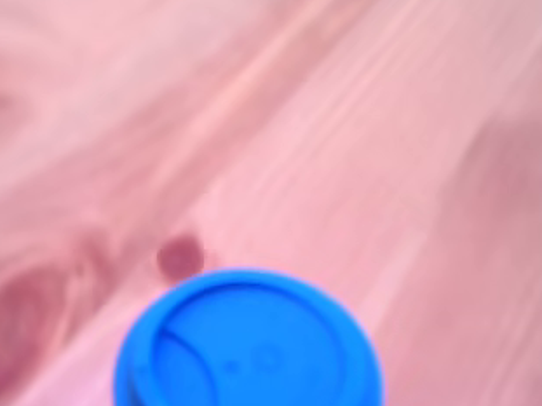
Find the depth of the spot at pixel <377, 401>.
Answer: Close to 104mm.
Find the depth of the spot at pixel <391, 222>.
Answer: Close to 192mm.
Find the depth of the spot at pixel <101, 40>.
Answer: Close to 221mm.
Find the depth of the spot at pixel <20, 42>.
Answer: Close to 216mm.
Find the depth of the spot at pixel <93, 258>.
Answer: Close to 172mm.
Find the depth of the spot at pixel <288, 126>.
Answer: Close to 209mm.
